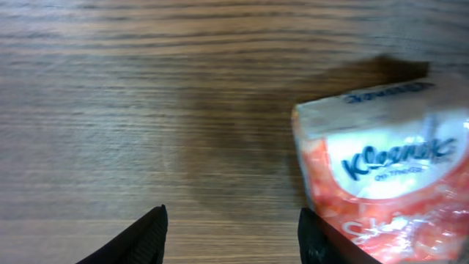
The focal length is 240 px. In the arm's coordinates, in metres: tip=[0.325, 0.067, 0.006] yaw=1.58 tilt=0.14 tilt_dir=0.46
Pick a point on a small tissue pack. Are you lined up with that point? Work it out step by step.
Small tissue pack: pixel (388, 176)
Going straight down, the gripper lands at: (229, 185)
Gap right in the image ≈ 0.051 m
Gap up in the image ≈ 0.027 m
Image right, in the arm's axes = (cos(yaw), sin(yaw)) = (cos(1.58), sin(1.58)) = (-0.009, 1.000)
Image up, in the arm's axes = (-sin(yaw), cos(yaw)) = (-1.000, -0.009)
Move = gap right × image right + gap up × image up = 0.051 × (-0.009, 1.000) + 0.027 × (-1.000, -0.009) = (-0.027, 0.051) m
Target = tip + move = (0.325, 0.067) + (-0.027, 0.051) = (0.298, 0.118) m
Distance to move = √((-0.027)² + 0.051²) = 0.058 m
Lined up (within 0.02 m)? 0.058 ≥ 0.02, so no
